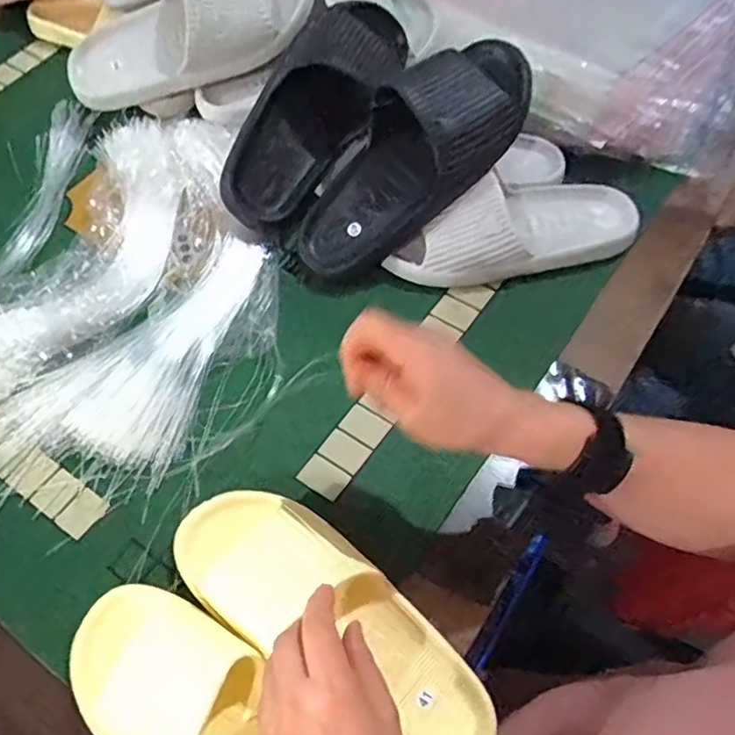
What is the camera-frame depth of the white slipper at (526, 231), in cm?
61.3
